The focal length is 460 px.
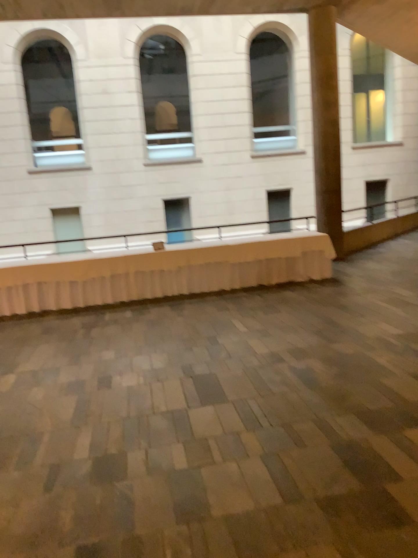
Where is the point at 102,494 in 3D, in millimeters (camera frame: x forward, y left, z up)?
(2504, 572, -1199)

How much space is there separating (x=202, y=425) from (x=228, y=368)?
1046 millimetres

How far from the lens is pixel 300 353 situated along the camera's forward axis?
14.5 feet

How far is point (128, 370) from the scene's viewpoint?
433 centimetres

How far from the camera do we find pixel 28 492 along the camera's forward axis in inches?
102

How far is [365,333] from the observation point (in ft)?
15.7

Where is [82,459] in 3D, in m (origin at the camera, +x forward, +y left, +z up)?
(2.88, 0.78, -1.16)

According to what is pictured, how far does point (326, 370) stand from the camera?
155 inches

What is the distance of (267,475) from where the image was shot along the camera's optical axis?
8.37ft

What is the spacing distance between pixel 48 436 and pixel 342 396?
2.13 m

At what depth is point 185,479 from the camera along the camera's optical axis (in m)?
2.57

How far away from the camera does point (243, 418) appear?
3223mm

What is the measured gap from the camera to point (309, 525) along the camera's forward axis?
214 centimetres

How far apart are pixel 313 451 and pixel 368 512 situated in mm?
575

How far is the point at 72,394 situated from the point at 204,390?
1.13 metres

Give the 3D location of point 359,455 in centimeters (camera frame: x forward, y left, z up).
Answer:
(267, -87, -105)
